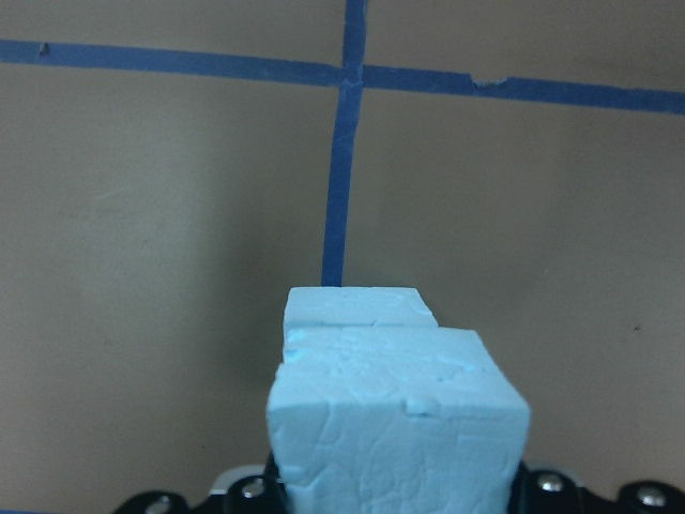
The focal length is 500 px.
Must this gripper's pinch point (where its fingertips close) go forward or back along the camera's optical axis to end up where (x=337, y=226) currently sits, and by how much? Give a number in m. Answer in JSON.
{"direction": "forward", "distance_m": 0.076}

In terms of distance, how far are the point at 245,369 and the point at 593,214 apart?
0.185 meters

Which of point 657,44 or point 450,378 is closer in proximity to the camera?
point 450,378

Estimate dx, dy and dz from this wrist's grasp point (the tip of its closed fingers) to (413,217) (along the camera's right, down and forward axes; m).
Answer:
(0.020, -0.077, 0.076)

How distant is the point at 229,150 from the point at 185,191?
0.028 meters

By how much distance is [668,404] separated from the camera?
0.831 ft

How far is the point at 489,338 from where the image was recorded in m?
0.247

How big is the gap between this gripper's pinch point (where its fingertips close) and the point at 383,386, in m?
0.045

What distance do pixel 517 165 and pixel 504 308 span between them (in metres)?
0.069

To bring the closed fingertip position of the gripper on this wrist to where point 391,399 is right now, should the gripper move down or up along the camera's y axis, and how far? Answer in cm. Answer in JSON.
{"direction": "up", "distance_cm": 2.4}

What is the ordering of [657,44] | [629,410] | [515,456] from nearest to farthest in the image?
1. [515,456]
2. [657,44]
3. [629,410]

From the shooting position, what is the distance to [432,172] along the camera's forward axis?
0.232 m

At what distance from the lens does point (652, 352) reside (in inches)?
9.77

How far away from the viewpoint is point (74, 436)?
0.838 ft

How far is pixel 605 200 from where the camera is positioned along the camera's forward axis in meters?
0.235

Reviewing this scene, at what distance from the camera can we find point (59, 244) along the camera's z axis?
23.8 cm

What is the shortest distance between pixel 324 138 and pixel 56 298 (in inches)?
5.99

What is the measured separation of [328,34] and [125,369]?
18.8 centimetres

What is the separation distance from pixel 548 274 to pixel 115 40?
0.229 meters

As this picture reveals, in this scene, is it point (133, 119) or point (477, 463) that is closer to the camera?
point (477, 463)

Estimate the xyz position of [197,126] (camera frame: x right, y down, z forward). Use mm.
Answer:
(-68, -61, 229)

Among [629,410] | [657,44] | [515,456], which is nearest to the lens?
[515,456]

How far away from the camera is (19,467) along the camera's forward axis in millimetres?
258

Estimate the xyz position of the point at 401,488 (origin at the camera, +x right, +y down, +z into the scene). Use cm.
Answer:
(1.3, 5.3, 11.5)

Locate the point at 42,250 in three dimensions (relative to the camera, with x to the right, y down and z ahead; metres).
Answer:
(-0.146, -0.004, 0.238)

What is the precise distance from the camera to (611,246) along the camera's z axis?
0.239 m
